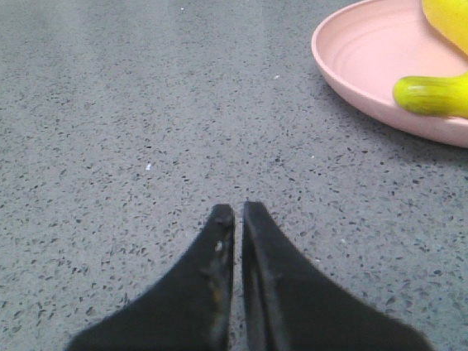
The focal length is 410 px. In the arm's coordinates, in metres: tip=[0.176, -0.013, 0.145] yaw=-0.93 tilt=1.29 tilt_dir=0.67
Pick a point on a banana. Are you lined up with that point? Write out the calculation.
Banana: at (459, 89)
Where the gripper would land if lowered vertically: (238, 328)
Gap right in the picture: about 0.096 m
Gap up in the picture: about 0.080 m
Picture right, in the arm's axes = (cos(yaw), sin(yaw)) = (cos(-0.93), sin(-0.93)) = (0.598, -0.802)
Picture up, in the arm's axes = (-sin(yaw), cos(yaw)) = (0.802, 0.598)
Move = gap right * picture right + gap up * picture up = 0.096 * (0.598, -0.802) + 0.080 * (0.802, 0.598) = (0.122, -0.029) m
Target = tip + move = (0.176, -0.013) + (0.122, -0.029) = (0.298, -0.042) m
Length of the move = sqrt(0.122^2 + (-0.029)^2) = 0.125 m
Lined up (within 0.02 m)? 0.125 >= 0.02, so no
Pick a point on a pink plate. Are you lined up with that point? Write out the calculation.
Pink plate: at (367, 53)
Where the gripper would land if lowered vertically: (238, 328)
Gap right in the picture: about 0.094 m
Gap up in the picture: about 0.203 m
Picture right, in the arm's axes = (cos(yaw), sin(yaw)) = (cos(-0.93), sin(-0.93)) = (0.598, -0.802)
Picture up, in the arm's axes = (-sin(yaw), cos(yaw)) = (0.802, 0.598)
Move = gap right * picture right + gap up * picture up = 0.094 * (0.598, -0.802) + 0.203 * (0.802, 0.598) = (0.219, 0.046) m
Target = tip + move = (0.176, -0.013) + (0.219, 0.046) = (0.395, 0.033) m
Length of the move = sqrt(0.219^2 + 0.046^2) = 0.224 m
Lined up (within 0.02 m)? 0.224 >= 0.02, so no
